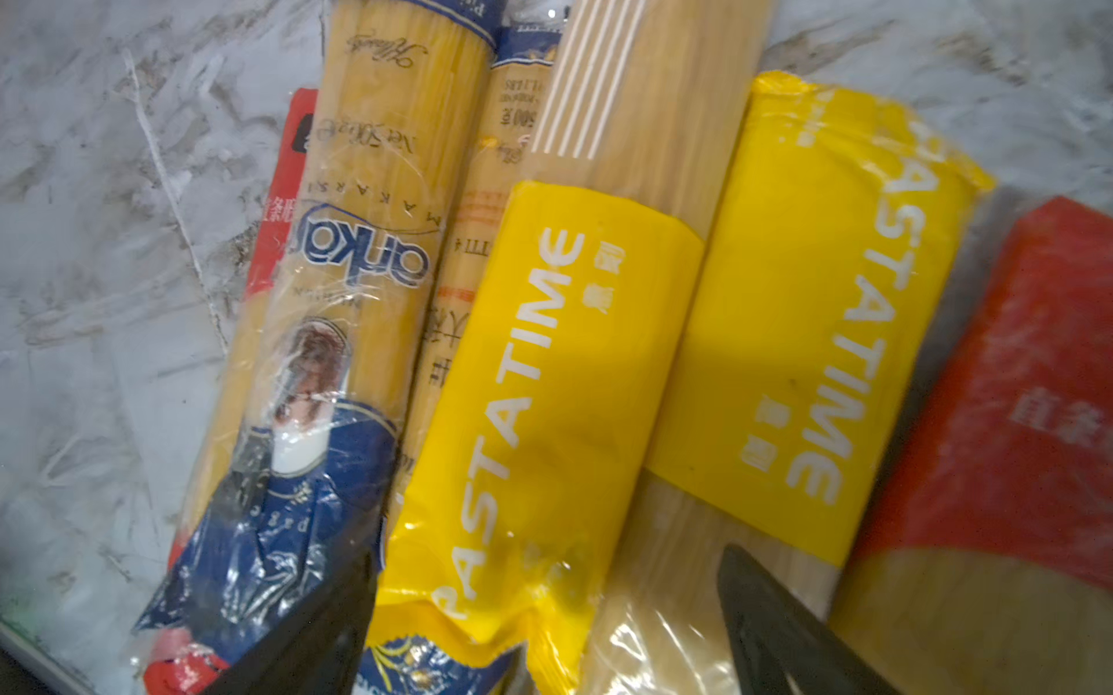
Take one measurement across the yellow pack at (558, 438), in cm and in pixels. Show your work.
Real size ≈ 7.1 cm
Edge pixels: (440, 403), (640, 463)
Size in pixels = √((640 - 440)² + (463 - 403)²) = 209 px
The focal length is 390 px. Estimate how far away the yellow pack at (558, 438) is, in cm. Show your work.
Distance from the camera = focal length · real size / size in pixels = 390 · 7.1 / 209 = 13.2 cm
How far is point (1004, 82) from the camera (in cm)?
15.1
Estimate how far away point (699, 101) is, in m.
0.140
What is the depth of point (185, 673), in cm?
16.3
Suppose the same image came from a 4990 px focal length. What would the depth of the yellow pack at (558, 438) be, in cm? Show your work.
Distance from the camera = focal length · real size / size in pixels = 4990 · 7.1 / 209 = 169.5 cm
